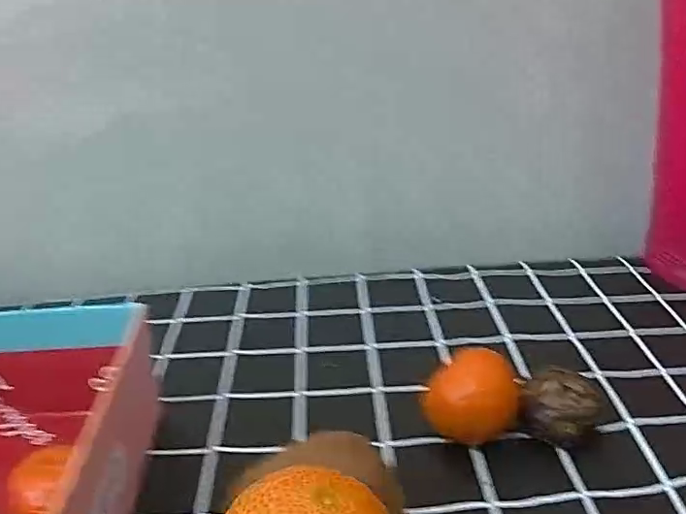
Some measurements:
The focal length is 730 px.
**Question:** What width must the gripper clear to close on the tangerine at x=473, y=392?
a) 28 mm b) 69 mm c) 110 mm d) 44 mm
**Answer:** d)

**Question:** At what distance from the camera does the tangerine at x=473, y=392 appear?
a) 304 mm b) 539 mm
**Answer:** a)

